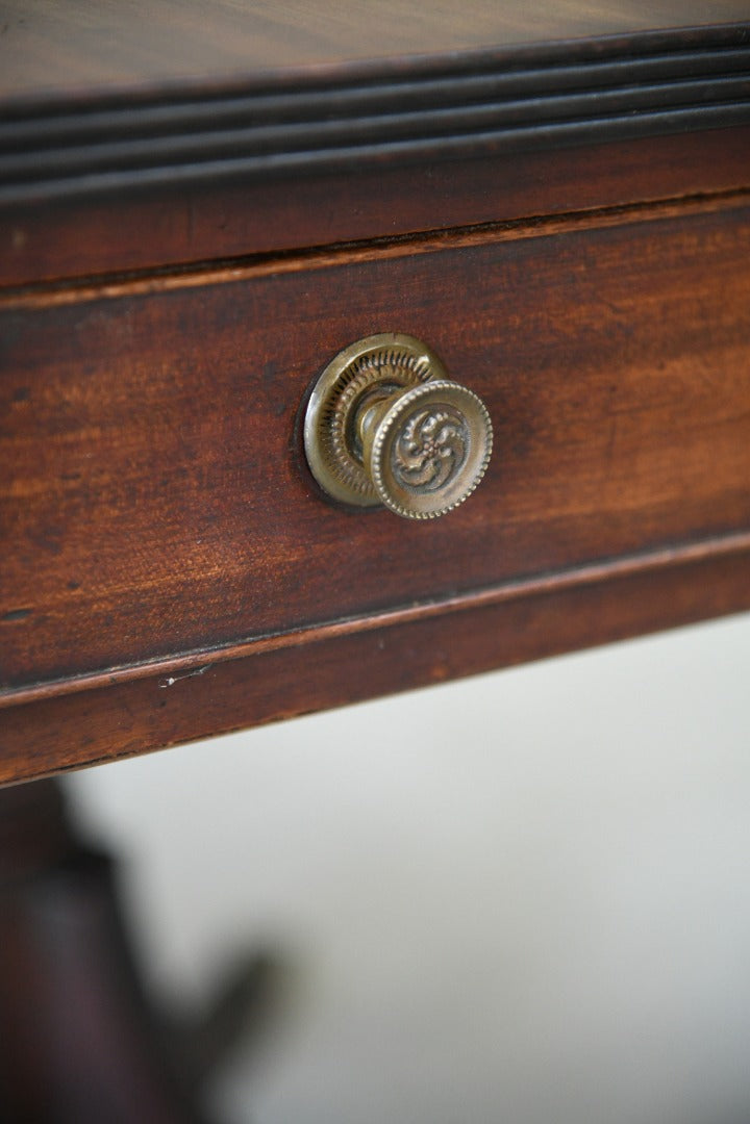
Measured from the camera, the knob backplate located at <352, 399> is 34 cm away.
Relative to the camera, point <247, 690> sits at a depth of 37 cm.
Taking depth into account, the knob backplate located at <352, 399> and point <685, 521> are 10 cm apart.
